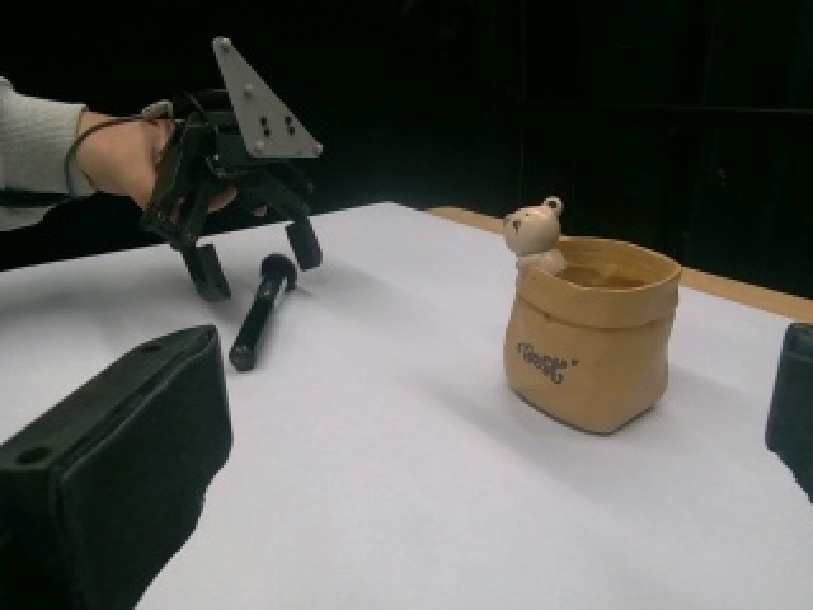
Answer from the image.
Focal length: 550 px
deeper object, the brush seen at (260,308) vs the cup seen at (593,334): the brush
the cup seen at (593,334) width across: 7.6 centimetres
